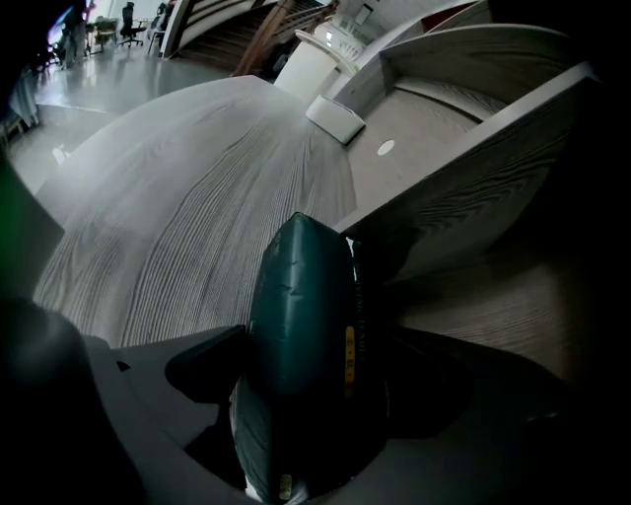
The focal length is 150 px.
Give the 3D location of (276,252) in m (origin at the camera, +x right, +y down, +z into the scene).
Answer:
(-0.028, -0.001, 0.107)

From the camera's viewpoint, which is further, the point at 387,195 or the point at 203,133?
the point at 203,133

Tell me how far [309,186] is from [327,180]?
66 millimetres

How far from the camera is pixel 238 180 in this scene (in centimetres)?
16.2

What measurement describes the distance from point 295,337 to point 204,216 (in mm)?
137

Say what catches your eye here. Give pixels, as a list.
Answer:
- wooden divider [473, 149]

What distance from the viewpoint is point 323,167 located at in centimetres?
29.9

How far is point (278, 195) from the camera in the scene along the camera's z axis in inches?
7.57

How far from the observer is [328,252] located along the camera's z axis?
102 mm

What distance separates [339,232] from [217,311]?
12.1 centimetres

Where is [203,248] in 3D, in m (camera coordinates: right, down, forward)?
(-0.099, -0.004, 0.115)

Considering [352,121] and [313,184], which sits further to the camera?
[352,121]

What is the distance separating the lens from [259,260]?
14.4 centimetres

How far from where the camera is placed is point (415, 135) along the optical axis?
21.7 cm

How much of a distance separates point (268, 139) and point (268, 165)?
0.259 feet

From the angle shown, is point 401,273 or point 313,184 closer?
point 401,273

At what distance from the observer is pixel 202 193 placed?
0.129 metres

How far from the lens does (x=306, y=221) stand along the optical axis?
0.356 feet
